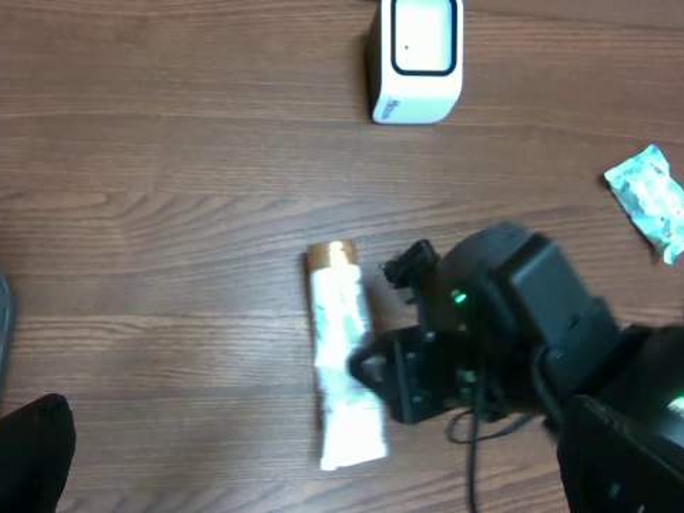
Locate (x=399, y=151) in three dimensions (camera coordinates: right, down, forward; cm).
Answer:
(6.5, -11.9, 53.4)

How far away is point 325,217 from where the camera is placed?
1.636 ft

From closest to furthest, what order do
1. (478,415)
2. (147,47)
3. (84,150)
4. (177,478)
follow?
(478,415) → (177,478) → (84,150) → (147,47)

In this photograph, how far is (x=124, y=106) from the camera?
1.556ft

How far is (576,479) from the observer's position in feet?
0.28

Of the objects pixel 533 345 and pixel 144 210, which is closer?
pixel 533 345

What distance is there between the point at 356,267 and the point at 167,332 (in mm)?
195

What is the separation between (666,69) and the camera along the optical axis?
2.122ft

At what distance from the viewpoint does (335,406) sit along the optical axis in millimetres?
430

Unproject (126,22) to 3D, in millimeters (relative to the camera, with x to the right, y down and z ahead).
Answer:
(-239, -260, 494)

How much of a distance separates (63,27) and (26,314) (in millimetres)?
309

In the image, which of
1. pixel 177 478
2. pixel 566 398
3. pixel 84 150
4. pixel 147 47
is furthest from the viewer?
pixel 147 47

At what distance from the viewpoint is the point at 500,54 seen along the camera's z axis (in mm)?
593

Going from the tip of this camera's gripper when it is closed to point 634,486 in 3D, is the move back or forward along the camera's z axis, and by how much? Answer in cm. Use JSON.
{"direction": "back", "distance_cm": 2.3}

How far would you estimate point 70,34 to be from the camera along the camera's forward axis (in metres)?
0.48

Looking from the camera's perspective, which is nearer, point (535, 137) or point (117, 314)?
point (117, 314)

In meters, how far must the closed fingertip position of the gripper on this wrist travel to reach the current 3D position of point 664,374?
0.21

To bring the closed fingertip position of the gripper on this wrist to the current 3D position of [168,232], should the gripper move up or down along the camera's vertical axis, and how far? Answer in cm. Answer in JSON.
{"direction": "up", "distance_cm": 5.8}

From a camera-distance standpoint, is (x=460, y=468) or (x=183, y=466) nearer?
(x=183, y=466)

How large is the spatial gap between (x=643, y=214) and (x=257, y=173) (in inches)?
17.83

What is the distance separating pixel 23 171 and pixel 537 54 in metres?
0.61

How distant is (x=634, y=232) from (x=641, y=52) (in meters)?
0.26

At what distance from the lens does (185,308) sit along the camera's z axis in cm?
44.7

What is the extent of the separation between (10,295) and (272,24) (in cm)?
39.9

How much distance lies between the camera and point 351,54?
0.55 m

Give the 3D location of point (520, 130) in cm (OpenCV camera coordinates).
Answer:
(21.5, -15.3, 57.6)

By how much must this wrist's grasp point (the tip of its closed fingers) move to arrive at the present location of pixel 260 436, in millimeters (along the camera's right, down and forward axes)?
(-71, 140, 345)
